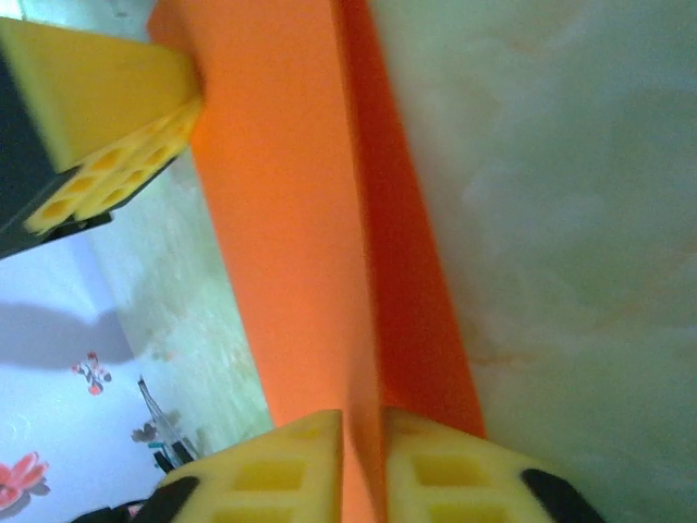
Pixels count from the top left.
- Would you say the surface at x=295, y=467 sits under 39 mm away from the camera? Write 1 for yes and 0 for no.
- 0
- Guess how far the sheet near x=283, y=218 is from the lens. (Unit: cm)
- approximately 10.8 cm
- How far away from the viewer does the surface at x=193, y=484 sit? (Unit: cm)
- approximately 6.3 cm
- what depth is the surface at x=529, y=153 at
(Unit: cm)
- approximately 5.4 cm
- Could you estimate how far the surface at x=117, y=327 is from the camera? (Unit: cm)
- approximately 67.7 cm
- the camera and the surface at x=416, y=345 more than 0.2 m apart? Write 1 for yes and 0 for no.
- 0
